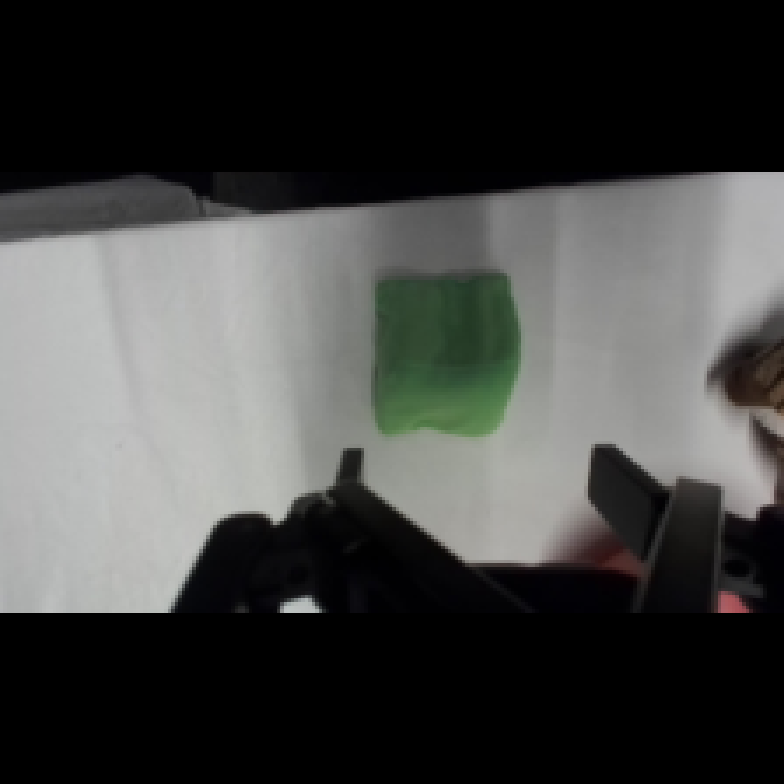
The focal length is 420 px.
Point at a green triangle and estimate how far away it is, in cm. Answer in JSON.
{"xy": [446, 351], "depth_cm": 22.6}
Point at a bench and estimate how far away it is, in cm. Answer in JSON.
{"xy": [176, 386], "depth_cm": 27.2}
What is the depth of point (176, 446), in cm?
28.1
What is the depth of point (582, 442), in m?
0.28
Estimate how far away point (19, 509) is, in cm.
29.2
